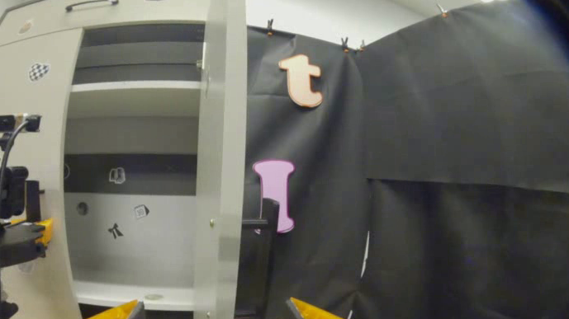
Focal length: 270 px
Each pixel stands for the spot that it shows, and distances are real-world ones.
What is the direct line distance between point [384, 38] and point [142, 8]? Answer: ~1.081 meters.
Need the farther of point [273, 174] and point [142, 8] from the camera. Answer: Point [273, 174].
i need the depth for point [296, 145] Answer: ~1.099 meters.
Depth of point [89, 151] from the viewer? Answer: ~0.573 meters.
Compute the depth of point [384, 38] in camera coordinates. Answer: ~1.098 meters.
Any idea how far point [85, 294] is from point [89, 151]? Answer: ~0.432 meters.
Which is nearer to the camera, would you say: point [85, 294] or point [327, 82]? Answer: Point [85, 294].
